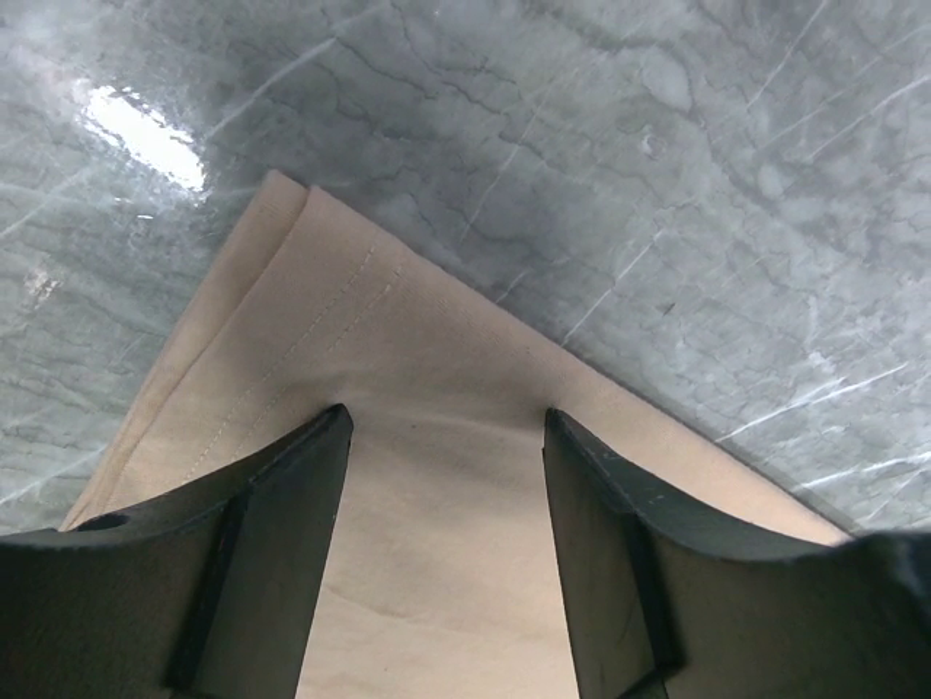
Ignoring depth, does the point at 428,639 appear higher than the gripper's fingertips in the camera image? no
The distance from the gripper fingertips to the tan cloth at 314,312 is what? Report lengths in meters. around 0.043 m
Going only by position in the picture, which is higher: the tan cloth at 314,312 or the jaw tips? the tan cloth at 314,312
